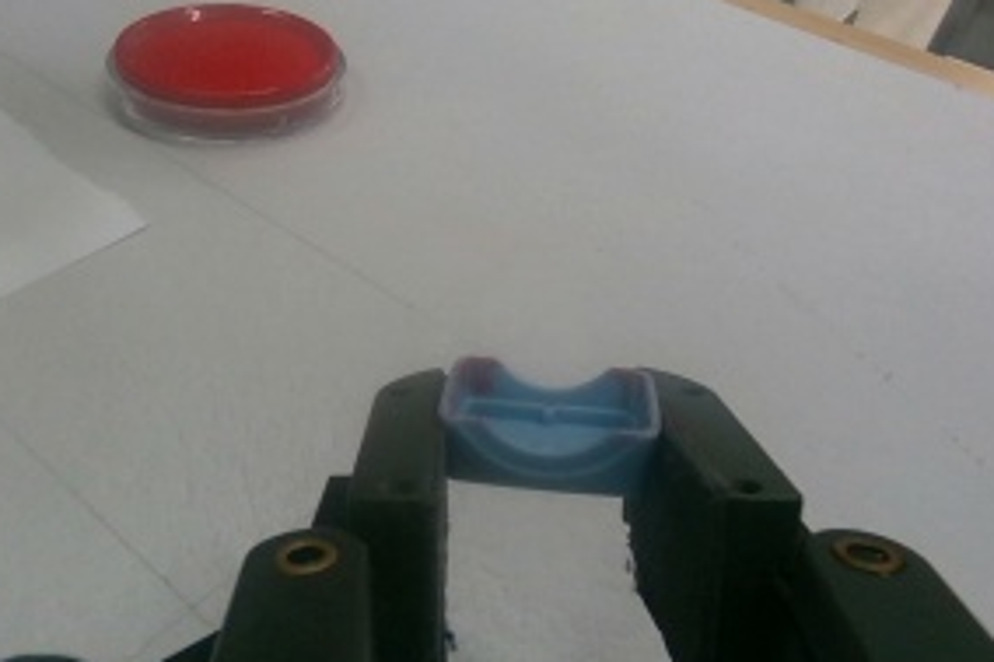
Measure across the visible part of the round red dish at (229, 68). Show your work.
Real size: about 7.4 cm
Edges: (113, 70), (341, 70)
Size in the image = 341 - 113 = 228 px
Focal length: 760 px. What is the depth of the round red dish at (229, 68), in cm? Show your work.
Distance = focal length * real size / size in the image = 760 * 7.4 / 228 = 24.7 cm
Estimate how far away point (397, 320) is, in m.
0.200
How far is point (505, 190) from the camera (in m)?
0.248
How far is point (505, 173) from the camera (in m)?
0.255
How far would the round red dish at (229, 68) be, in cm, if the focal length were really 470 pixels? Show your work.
Distance = focal length * real size / size in the image = 470 * 7.4 / 228 = 15.3 cm
